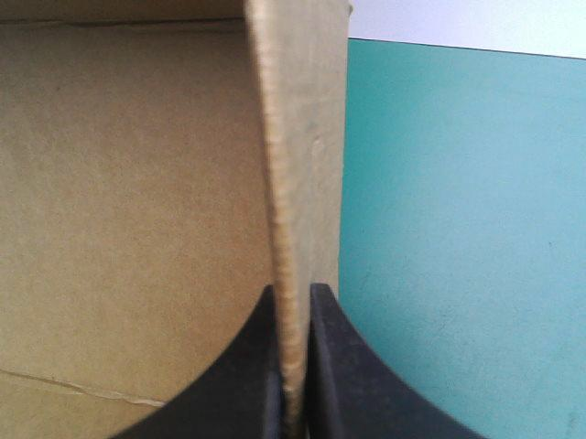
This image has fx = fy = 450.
[INFO] the surface at [462, 380] z-depth (cm): 39.7
[INFO] depth margin the surface at [445, 43] over the surface at [474, 356] (cm): 15.2
[INFO] measured depth of the surface at [571, 298] (cm): 40.1
[INFO] lens-to-surface at [447, 289] distance (cm): 43.2
[INFO] farther of the surface at [375, 367] and the surface at [459, 13]: surface at [459, 13]
